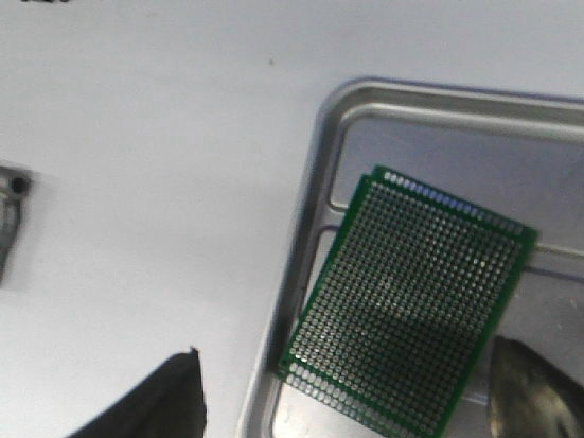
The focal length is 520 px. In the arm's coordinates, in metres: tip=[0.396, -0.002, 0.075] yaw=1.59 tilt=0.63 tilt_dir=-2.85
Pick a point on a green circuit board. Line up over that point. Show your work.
Green circuit board: at (408, 302)
Going straight down, the gripper lands at: (385, 381)
Gap right in the image ≈ 0.009 m
Gap up in the image ≈ 0.026 m
Image right, in the arm's axes = (cos(yaw), sin(yaw)) = (cos(1.59), sin(1.59)) = (-0.019, 1.000)
Image up, in the arm's axes = (-sin(yaw), cos(yaw)) = (-1.000, -0.019)
Move = gap right × image right + gap up × image up = 0.009 × (-0.019, 1.000) + 0.026 × (-1.000, -0.019) = (-0.026, 0.009) m
Target = tip + move = (0.396, -0.002) + (-0.026, 0.009) = (0.370, 0.007) m
Distance to move = √((-0.026)² + 0.009²) = 0.028 m
Already lined up (within 0.02 m)? 0.028 ≥ 0.02, so no
